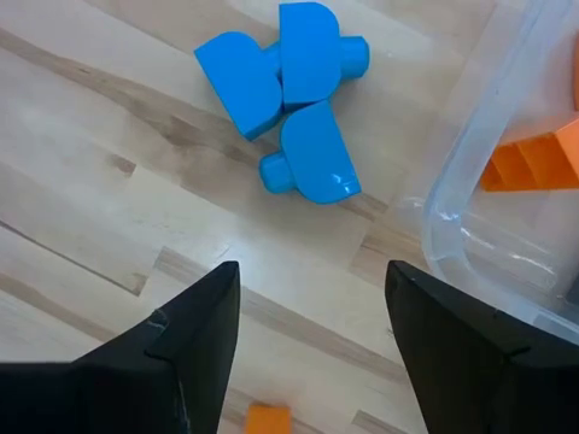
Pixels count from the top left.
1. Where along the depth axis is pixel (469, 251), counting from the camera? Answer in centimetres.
28.6 centimetres or so.
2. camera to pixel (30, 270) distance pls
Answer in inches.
It's 11.5 inches away.
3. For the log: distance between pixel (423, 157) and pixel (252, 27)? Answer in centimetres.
roughly 15.4 centimetres
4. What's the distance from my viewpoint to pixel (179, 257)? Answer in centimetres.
28.9 centimetres from the camera.
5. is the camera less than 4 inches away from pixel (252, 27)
no
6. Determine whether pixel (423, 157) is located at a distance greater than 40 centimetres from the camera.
no
